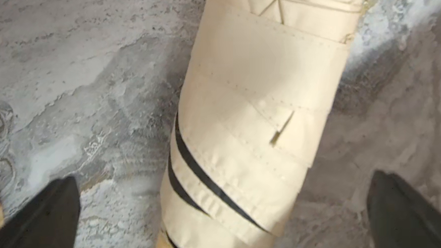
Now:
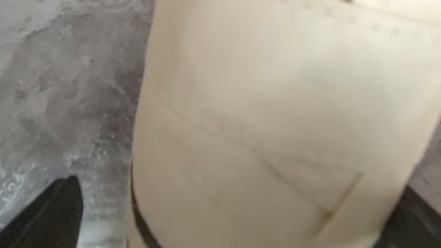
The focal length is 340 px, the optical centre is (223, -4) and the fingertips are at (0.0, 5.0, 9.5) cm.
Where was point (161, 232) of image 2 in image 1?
[192, 149]
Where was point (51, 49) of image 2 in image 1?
[133, 56]
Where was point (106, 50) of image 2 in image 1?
[163, 59]
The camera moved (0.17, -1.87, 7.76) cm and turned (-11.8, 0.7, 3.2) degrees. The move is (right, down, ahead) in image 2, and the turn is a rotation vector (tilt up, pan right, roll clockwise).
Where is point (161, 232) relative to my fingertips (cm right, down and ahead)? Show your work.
Same point in image 1: (192, 149)
Lens distortion: small
With the camera's turn undone = (192, 149) rotated by (11.8, -0.7, -3.2) degrees = (196, 73)
Parallax in y = 73 - 232 = -159 px
Pixels from centre = 73 - (-4) = 77 px
Depth = (focal length × move down - pixels from centre × move ahead) / parallax = (340 × (-1.87) - 77 × 7.76) / (-159) = (-635.8 - 597.52) / (-159) = -1233.32 / (-159) = 7.8 cm
Right of the camera ≈ -1.4 cm
Down from the camera ≈ 5.0 cm
Offset = (right, down, depth) - fingertips = (-1.4, 5.0, 7.8) - (0.0, 5.0, 9.5) = (-1.4, 0.0, -1.7) cm
Between the fingers? yes
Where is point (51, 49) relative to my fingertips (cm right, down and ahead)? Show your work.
Same point in image 1: (133, 56)
Lens distortion: small
With the camera's turn undone = (133, 56) rotated by (11.8, -0.7, -3.2) degrees = (132, -10)
Parallax in x = 132 - 51 = 81 px
Pixels from centre = 132 - 223 = -91 px
Depth = (focal length × move right - pixels from centre × move ahead) / parallax = (340 × 0.17 - (-91) × 7.76) / 81 = (57.8 - (-706.16)) / 81 = 763.96 / 81 = 9.4 cm
Right of the camera = (x - centre x) × depth / focal length = (51 - 223) × 9.4 / 340 = -4.8 cm
Down from the camera = (y - centre y) × depth / focal length = (49 - (-4)) × 9.4 / 340 = 1.5 cm
Offset = (right, down, depth) - fingertips = (-4.8, 1.5, 9.4) - (0.0, 5.0, 9.5) = (-4.8, -3.5, -0.1) cm
Between the fingers? no
